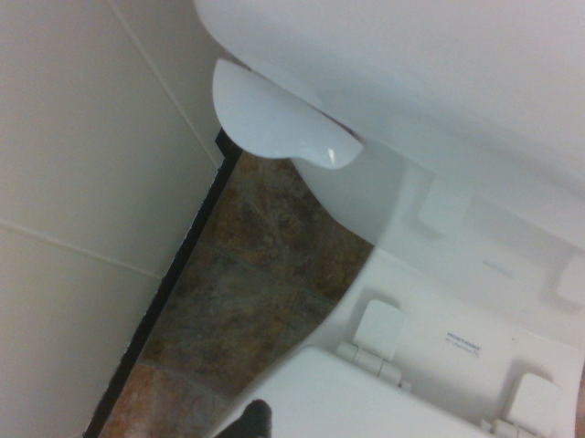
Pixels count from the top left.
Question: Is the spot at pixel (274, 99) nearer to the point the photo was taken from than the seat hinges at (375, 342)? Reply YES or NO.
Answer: YES

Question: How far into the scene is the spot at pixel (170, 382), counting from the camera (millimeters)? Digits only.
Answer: 871

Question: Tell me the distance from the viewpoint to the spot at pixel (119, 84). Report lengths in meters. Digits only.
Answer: 0.52

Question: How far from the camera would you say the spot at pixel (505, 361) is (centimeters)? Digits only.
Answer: 51

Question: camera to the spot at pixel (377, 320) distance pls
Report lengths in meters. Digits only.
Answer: 0.49

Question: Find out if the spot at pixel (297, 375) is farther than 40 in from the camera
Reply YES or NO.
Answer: NO

